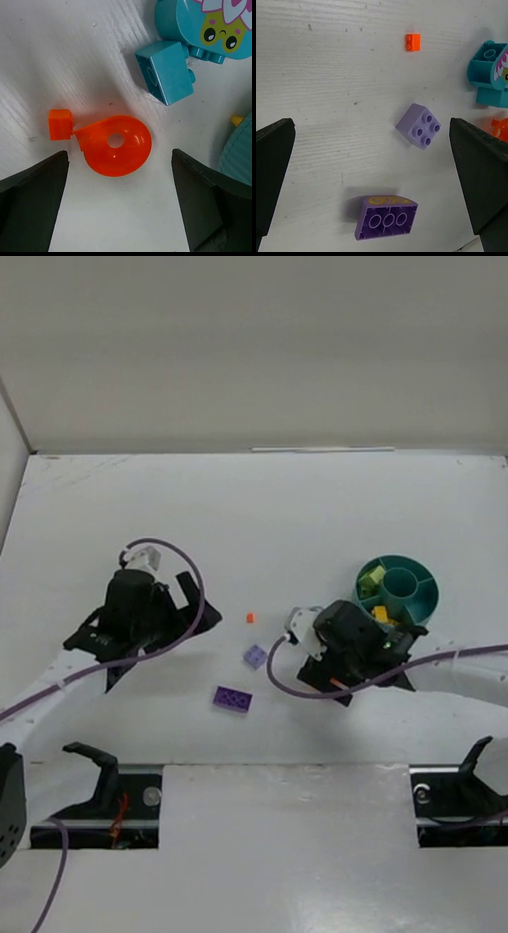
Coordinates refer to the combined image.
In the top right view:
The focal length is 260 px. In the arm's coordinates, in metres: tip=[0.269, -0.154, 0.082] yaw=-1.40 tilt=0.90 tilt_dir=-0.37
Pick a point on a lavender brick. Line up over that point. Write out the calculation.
Lavender brick: at (419, 126)
Spot straight below the gripper: (323, 104)
Offset right in the picture ≈ 0.087 m
Offset up in the picture ≈ -0.028 m
Picture right, in the arm's axes = (cos(yaw), sin(yaw)) = (cos(-1.40), sin(-1.40)) = (0.170, -0.985)
Picture up, in the arm's axes = (-sin(yaw), cos(yaw)) = (0.985, 0.170)
Move = offset right · picture right + offset up · picture up = 0.087 · (0.170, -0.985) + (-0.028) · (0.985, 0.170) = (-0.013, -0.090) m
Goal = tip + move = (0.269, -0.154) + (-0.013, -0.090) = (0.256, -0.244) m
Distance to move = √((-0.013)² + (-0.090)²) = 0.091 m
Already lined up (within 0.02 m)? 0.091 ≥ 0.02, so no
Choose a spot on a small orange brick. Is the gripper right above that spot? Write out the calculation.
Small orange brick: at (413, 41)
Spot straight below the gripper: (323, 104)
Offset right in the picture ≈ 0.087 m
Offset up in the picture ≈ 0.050 m
Picture right, in the arm's axes = (cos(yaw), sin(yaw)) = (cos(-1.40), sin(-1.40)) = (0.170, -0.985)
Picture up, in the arm's axes = (-sin(yaw), cos(yaw)) = (0.985, 0.170)
Move = offset right · picture right + offset up · picture up = 0.087 · (0.170, -0.985) + 0.050 · (0.985, 0.170) = (0.064, -0.077) m
Goal = tip + move = (0.269, -0.154) + (0.064, -0.077) = (0.333, -0.231) m
Distance to move = √(0.064² + (-0.077)²) = 0.100 m
Lined up (within 0.02 m)? 0.100 ≥ 0.02, so no
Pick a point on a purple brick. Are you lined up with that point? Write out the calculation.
Purple brick: at (386, 218)
Spot straight below the gripper: (323, 104)
Offset right in the picture ≈ 0.053 m
Offset up in the picture ≈ -0.115 m
Picture right, in the arm's axes = (cos(yaw), sin(yaw)) = (cos(-1.40), sin(-1.40)) = (0.170, -0.985)
Picture up, in the arm's axes = (-sin(yaw), cos(yaw)) = (0.985, 0.170)
Move = offset right · picture right + offset up · picture up = 0.053 · (0.170, -0.985) + (-0.115) · (0.985, 0.170) = (-0.104, -0.072) m
Goal = tip + move = (0.269, -0.154) + (-0.104, -0.072) = (0.165, -0.226) m
Distance to move = √((-0.104)² + (-0.072)²) = 0.126 m
Lined up (within 0.02 m)? 0.126 ≥ 0.02, so no
